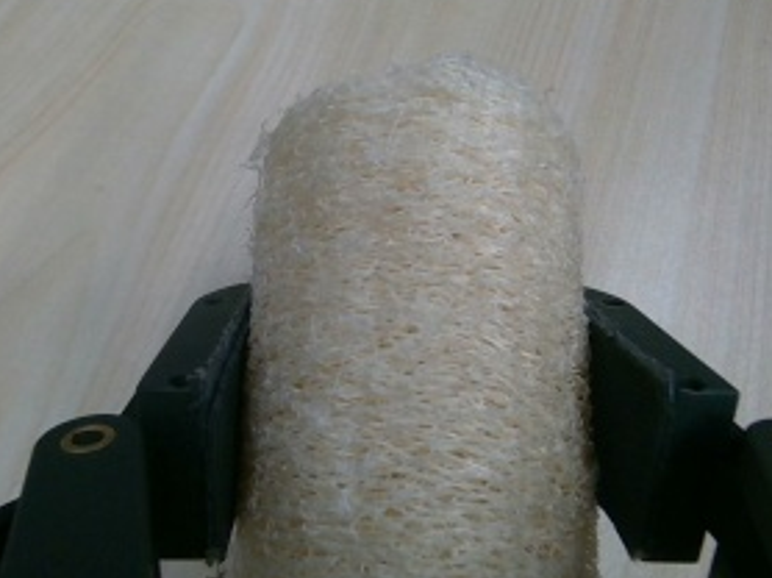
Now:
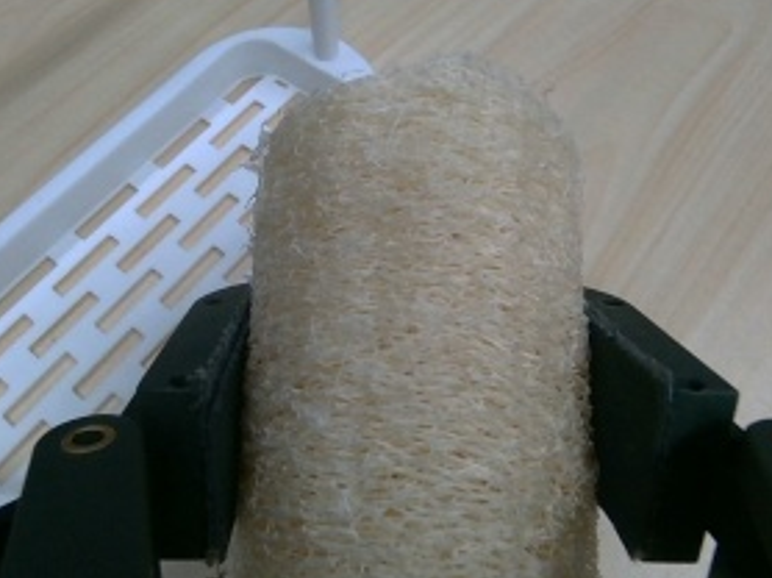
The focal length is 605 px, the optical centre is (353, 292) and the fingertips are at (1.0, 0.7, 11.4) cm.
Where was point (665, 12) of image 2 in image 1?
[169, 11]
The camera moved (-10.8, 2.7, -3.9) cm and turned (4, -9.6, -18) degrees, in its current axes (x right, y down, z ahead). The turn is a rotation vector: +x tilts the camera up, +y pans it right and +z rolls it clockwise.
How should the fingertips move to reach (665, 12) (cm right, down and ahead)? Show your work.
In image 1: (169, 11)
Lens distortion: small
With the camera's turn undone = (169, 11) rotated by (-4, 9.6, 18) degrees = (361, 41)
Parallax in x = 361 - 665 = -304 px
Pixels from centre = 361 - 353 = 8 px
Depth = (focal length × move right - pixels from centre × move ahead) / parallax = (605 × (-10.8) - 8 × (-3.9)) / (-304) = (-6534 - (-31.2)) / (-304) = -6502.8 / (-304) = 21.4 cm
Right of the camera ≈ 11.2 cm
Down from the camera ≈ -10.0 cm
Offset = (right, down, depth) - fingertips = (11.2, -10.0, 21.4) - (1.0, 0.7, 11.4) = (10.2, -10.7, 10.0) cm
Between the fingers? no
